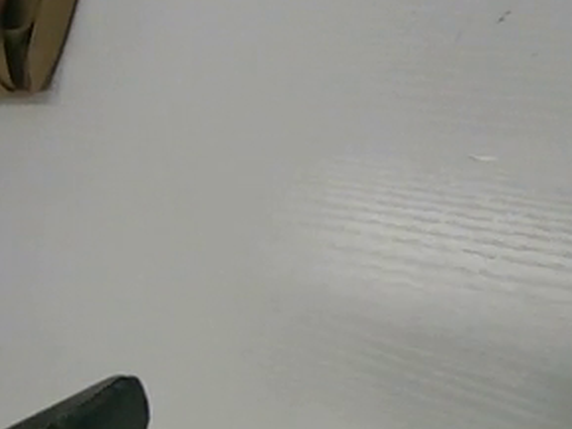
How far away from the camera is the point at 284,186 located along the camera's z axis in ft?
1.07

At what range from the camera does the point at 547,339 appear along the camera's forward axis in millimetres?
253

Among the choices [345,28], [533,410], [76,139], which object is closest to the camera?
[533,410]

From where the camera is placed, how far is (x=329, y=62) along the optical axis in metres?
0.32

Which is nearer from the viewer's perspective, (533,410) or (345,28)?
(533,410)

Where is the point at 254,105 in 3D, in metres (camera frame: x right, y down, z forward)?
(-0.013, -0.046, 0.341)

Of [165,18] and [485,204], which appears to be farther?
[165,18]

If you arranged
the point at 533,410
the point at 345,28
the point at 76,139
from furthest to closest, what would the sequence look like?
the point at 76,139
the point at 345,28
the point at 533,410

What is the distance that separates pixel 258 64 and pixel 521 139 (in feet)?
0.41

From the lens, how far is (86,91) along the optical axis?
40.5cm

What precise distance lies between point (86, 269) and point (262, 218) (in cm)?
10.8

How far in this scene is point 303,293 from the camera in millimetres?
314

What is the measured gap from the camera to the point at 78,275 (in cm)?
39.4

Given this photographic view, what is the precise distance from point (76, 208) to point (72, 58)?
3.00 inches

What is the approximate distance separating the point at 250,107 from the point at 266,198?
4.1 cm

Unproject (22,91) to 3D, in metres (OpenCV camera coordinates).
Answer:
(-0.130, -0.060, 0.414)

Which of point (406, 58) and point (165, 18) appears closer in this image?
point (406, 58)

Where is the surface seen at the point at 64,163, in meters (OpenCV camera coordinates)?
(-0.109, -0.025, 0.408)

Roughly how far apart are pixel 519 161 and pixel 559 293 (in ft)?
0.16

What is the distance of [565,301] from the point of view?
252mm

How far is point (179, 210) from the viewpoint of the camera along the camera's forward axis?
1.179ft

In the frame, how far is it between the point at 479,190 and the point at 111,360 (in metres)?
0.20

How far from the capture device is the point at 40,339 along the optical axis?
0.41 meters
